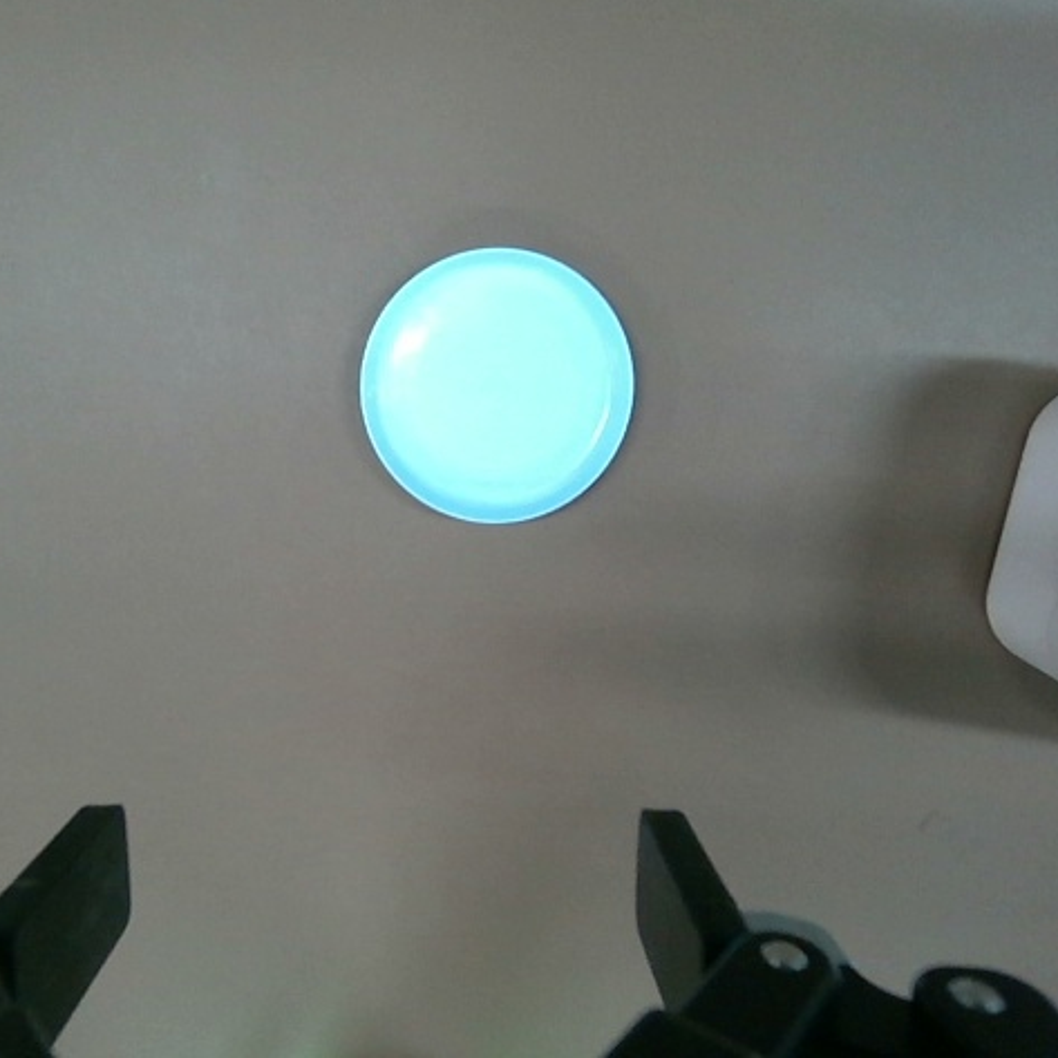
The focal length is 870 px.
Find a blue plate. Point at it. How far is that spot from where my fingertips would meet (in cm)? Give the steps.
Where the fingertips would meet: at (382, 858), depth ≈ 16.4 cm
Blue plate: at (497, 374), depth ≈ 60.1 cm
Ahead = object depth - fingertip depth = 60.1 - 16.4 = 43.7 cm
Right of the fingertips ≈ 5.3 cm
Down from the fingertips ≈ -17.0 cm
Distance = sqrt(ahead^2 + right^2 + down^2) = sqrt(43.7^2 + 5.3^2 + (-17.0)^2) = 47.2 cm
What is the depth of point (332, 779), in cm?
66.3
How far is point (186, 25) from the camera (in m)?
0.585
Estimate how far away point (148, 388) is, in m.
0.625
